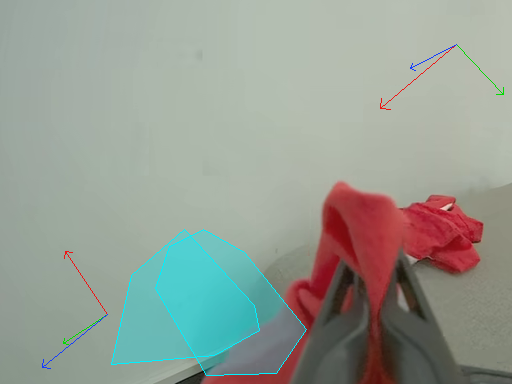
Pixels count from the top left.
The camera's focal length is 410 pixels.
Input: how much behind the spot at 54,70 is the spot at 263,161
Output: 0.187 m
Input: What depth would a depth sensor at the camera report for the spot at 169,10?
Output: 0.564 m
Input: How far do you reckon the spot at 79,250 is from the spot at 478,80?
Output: 0.952 m
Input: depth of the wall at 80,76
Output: 0.539 m
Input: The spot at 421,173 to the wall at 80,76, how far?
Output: 0.751 m
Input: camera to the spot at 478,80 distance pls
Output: 0.976 m
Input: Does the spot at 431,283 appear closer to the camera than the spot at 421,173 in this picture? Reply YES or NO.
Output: YES
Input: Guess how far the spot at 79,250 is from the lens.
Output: 0.603 m
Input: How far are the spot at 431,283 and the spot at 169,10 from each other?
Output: 0.497 m
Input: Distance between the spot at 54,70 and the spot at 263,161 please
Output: 0.306 m
